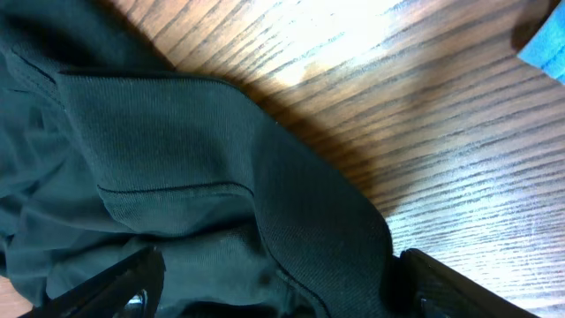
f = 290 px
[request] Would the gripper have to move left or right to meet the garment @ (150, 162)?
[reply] Left.
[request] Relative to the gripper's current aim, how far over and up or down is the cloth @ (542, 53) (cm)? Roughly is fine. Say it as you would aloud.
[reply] Right nine centimetres / up six centimetres.
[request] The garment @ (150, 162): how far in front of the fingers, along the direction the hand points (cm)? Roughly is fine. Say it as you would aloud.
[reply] Six centimetres.
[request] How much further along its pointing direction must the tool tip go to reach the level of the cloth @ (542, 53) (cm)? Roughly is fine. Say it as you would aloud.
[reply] Three centimetres.
